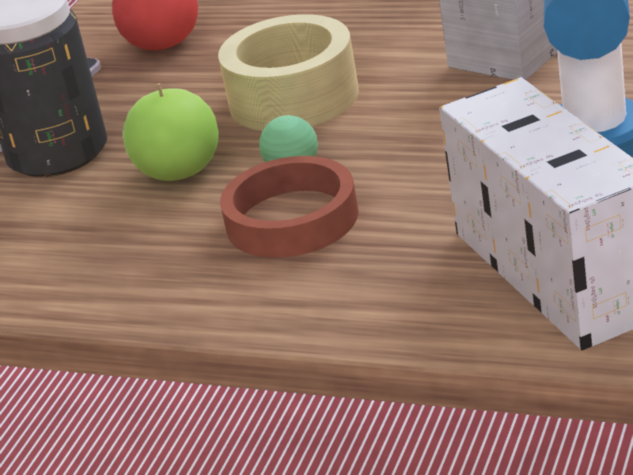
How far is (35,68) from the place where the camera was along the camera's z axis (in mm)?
1237

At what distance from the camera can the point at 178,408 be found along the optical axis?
2.24m

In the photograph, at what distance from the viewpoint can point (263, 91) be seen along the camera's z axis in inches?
50.27

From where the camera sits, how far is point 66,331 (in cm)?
111.1

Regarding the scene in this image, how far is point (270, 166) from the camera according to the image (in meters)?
1.20

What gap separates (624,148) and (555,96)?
141 mm

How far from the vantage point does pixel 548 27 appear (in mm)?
1099

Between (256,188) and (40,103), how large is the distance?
18.2cm

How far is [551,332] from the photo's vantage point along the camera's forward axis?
1026mm

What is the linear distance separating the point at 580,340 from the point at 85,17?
0.70 m

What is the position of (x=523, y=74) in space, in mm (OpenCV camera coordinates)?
(159, -126, 1293)

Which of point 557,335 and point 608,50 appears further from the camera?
point 608,50

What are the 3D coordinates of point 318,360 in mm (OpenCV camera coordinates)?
(1, 76, 1041)

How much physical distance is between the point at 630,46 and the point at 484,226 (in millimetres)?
310

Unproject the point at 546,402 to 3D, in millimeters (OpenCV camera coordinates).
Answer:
(136, 98, 998)

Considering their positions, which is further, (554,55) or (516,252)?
(554,55)

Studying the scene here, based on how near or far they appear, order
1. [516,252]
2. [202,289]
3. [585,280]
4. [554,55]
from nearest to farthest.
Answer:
[585,280] < [516,252] < [202,289] < [554,55]

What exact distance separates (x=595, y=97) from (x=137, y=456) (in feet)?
3.88

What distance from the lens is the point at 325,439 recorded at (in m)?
2.14

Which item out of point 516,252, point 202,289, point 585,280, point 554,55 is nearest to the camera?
point 585,280

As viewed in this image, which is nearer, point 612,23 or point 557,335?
point 557,335

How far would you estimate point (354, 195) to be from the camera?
3.817 ft

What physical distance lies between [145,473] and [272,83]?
0.98 metres
